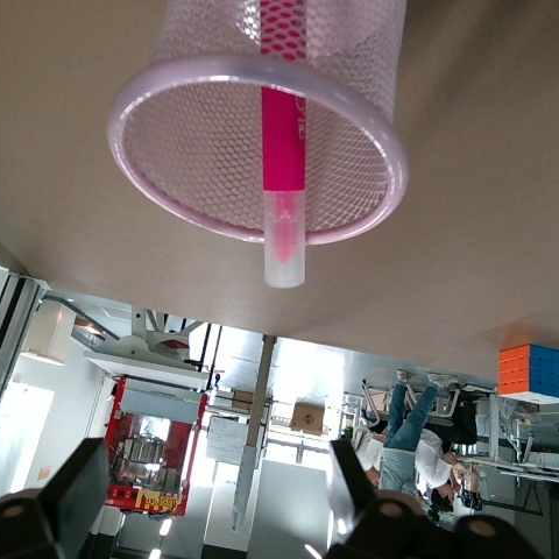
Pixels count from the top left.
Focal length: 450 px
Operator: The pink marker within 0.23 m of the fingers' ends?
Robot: yes
